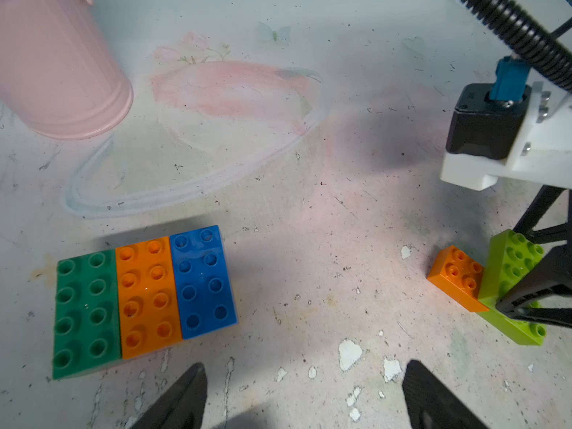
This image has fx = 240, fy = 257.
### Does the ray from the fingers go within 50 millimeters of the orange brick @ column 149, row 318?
No

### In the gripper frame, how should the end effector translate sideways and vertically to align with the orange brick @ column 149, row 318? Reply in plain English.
The alignment correction needed for the orange brick @ column 149, row 318 in the end effector's frame is 93 millimeters to the left and 24 millimeters down.

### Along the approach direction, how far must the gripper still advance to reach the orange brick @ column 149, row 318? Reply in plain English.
The along-axis distance from the fingertips to the orange brick @ column 149, row 318 works out to 45 millimeters.

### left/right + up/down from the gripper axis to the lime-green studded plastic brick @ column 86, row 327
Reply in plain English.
To center the lime-green studded plastic brick @ column 86, row 327 on the tool axis, the gripper moves 125 millimeters to the left and 23 millimeters down.

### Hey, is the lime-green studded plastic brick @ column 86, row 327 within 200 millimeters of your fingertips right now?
Yes

